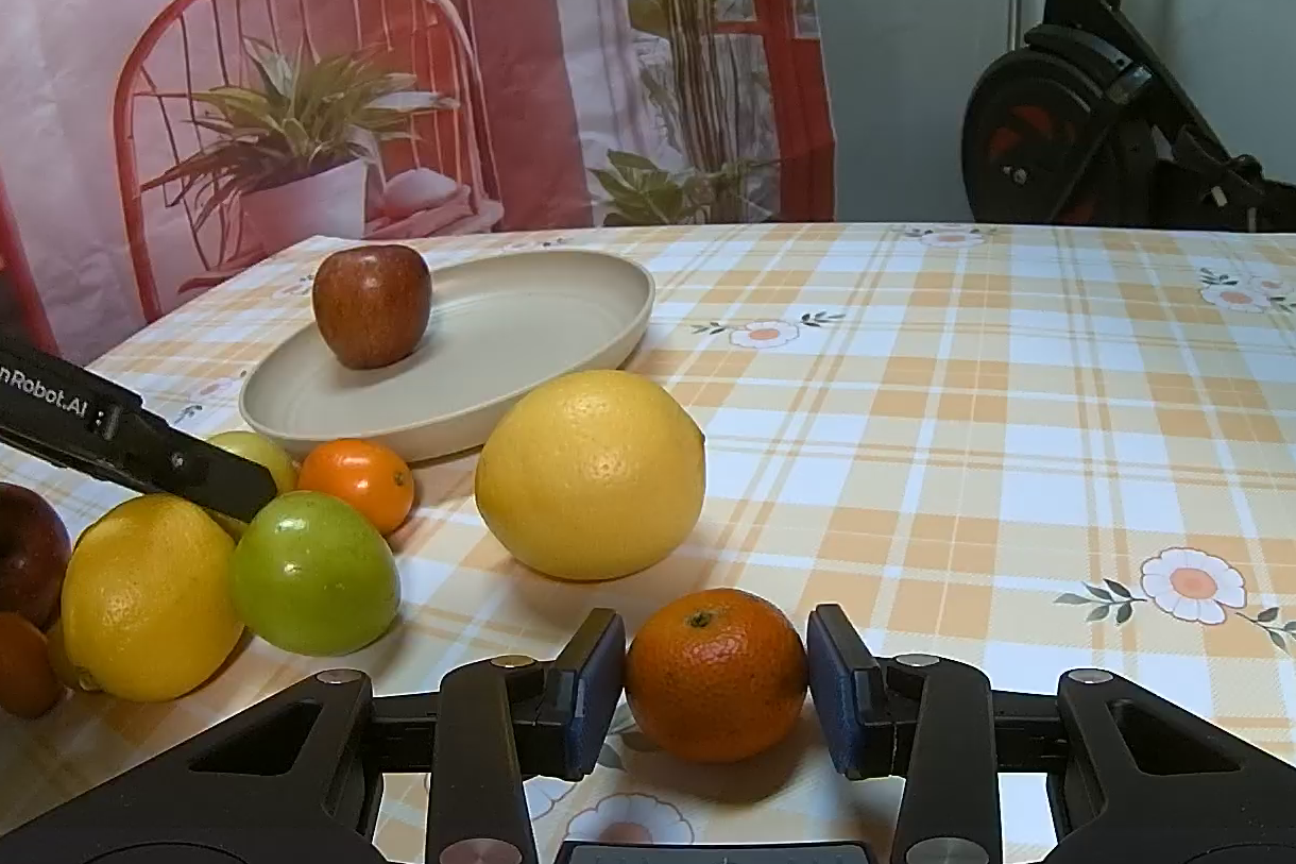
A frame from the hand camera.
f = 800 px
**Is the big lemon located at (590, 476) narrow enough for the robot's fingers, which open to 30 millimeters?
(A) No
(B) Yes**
A

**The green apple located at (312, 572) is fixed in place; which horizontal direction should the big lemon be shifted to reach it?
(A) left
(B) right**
A

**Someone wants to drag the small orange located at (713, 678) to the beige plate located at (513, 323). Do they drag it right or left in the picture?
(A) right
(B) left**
B

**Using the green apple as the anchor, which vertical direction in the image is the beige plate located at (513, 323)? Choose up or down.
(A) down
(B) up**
B

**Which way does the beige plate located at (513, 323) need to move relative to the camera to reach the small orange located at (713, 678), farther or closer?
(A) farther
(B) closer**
B

